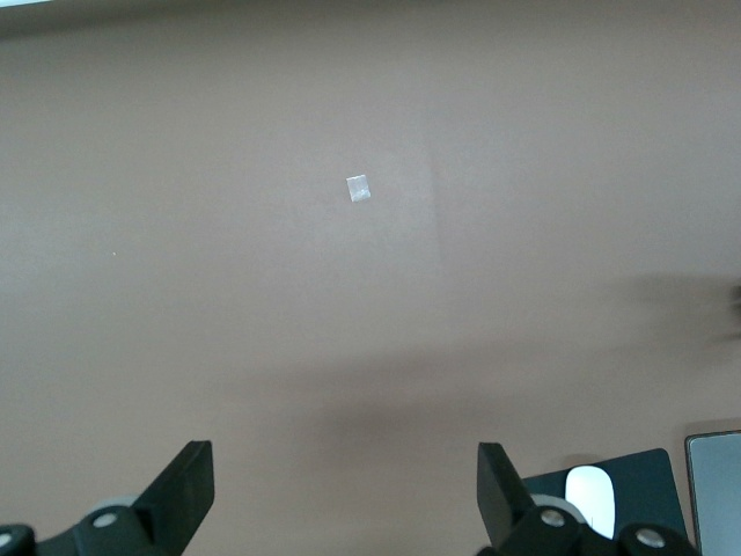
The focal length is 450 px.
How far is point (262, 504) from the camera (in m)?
0.583
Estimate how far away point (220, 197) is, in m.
0.567
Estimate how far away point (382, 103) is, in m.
0.552
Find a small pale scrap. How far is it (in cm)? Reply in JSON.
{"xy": [356, 184], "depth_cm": 55.9}
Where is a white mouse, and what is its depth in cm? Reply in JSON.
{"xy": [591, 492], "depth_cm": 55.2}
